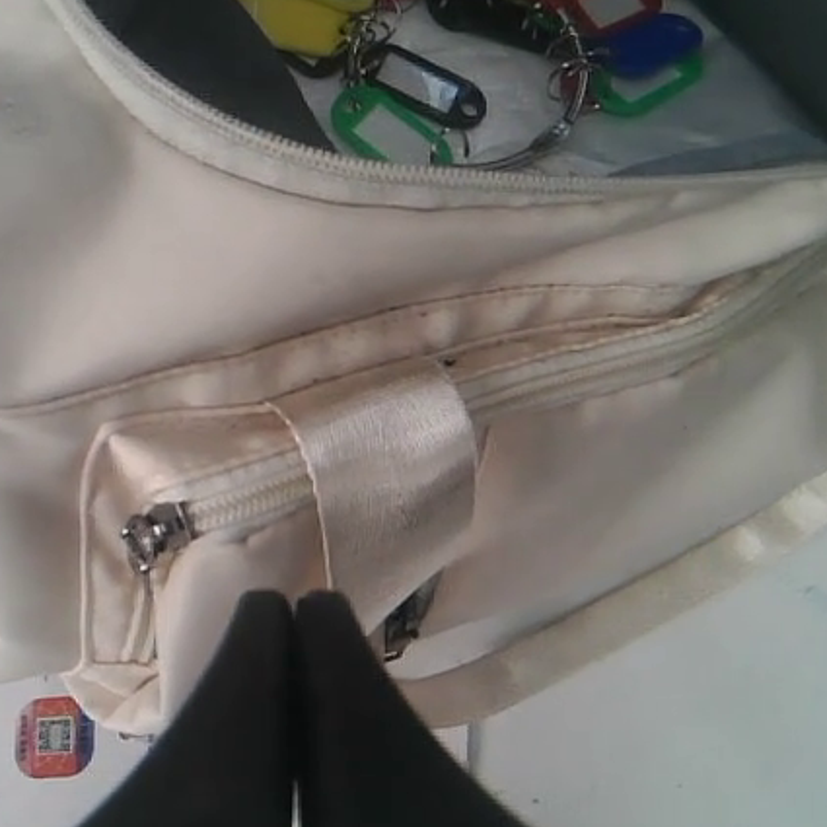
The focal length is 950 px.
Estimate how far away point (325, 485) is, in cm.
19.3
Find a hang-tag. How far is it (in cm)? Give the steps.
Pixel: (419, 84)
Opposite edges: (364, 57), (483, 116)
Size in pixels = sqrt((483 - 364)^2 + (116 - 57)^2) = 133 px
True size ≈ 5.8 cm
Distance = focal length * true size / size in pixels = 950 * 5.8 / 133 = 41.4 cm
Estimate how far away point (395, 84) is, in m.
0.421
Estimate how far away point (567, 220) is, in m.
0.184
